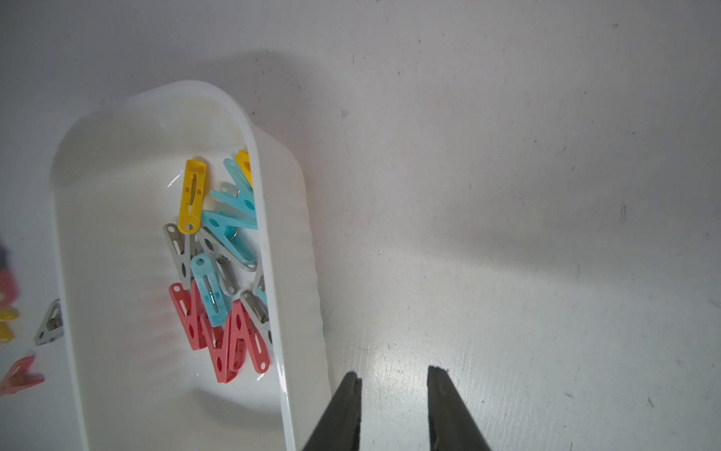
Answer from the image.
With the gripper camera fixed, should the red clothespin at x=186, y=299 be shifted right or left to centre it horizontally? right
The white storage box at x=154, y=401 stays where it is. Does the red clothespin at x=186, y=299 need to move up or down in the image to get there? down
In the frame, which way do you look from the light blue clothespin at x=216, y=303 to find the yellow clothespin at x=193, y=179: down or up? up
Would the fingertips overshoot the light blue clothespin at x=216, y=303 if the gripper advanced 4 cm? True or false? False.
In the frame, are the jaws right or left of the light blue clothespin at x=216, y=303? right
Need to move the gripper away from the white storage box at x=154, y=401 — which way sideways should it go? right
